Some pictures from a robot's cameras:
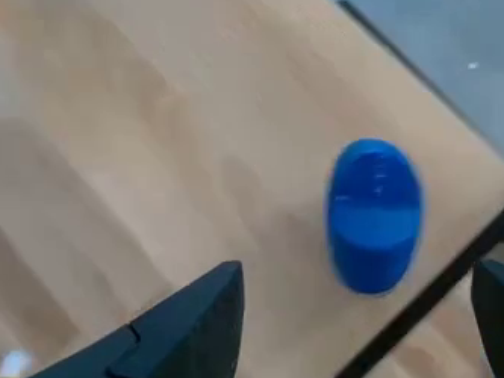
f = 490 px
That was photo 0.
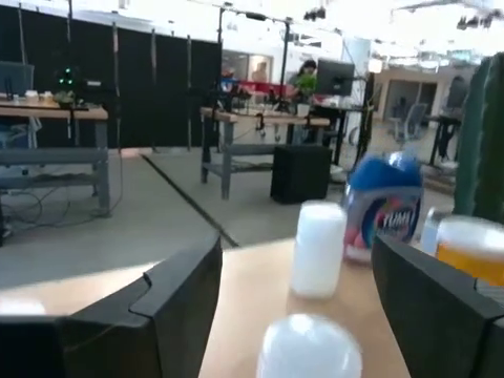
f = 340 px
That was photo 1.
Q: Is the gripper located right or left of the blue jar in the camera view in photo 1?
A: left
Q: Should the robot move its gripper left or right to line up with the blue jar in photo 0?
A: right
